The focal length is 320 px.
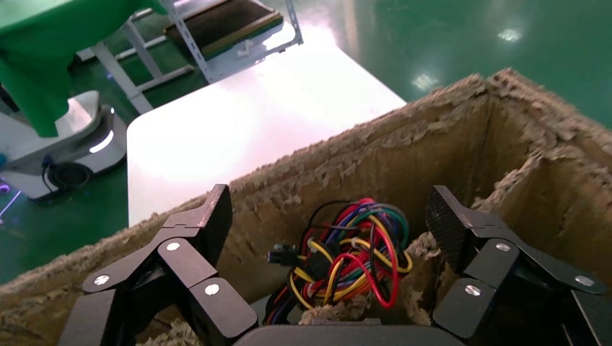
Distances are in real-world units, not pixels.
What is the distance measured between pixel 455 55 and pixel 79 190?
93.14 inches

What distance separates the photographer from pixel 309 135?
636 millimetres

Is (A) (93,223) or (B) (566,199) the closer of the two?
(B) (566,199)

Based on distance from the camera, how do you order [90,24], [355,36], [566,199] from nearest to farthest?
[566,199], [90,24], [355,36]

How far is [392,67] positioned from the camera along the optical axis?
6.527 feet

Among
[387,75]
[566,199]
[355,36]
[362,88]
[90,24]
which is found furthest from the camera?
[355,36]

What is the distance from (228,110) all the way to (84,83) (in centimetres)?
273.1

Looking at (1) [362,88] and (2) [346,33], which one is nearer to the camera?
(1) [362,88]

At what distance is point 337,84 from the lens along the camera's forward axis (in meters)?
0.726

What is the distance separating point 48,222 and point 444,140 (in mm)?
2084

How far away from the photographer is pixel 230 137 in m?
0.697

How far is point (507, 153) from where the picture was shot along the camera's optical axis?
0.723ft

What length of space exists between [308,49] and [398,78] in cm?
120.5

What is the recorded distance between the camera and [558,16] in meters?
1.927

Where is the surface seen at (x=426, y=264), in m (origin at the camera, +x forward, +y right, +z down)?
(0.172, 0.064, 0.048)

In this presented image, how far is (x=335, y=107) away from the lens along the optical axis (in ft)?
2.212

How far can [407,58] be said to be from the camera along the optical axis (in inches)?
79.70

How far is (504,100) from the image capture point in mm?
209

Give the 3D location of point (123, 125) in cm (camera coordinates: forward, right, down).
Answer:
(184.6, -109.6, -29.9)

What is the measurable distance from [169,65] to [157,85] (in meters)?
0.231

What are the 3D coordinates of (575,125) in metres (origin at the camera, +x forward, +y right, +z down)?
(0.175, 0.150, -0.028)

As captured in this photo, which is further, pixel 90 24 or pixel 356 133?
pixel 90 24

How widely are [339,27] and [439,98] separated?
2.538 m
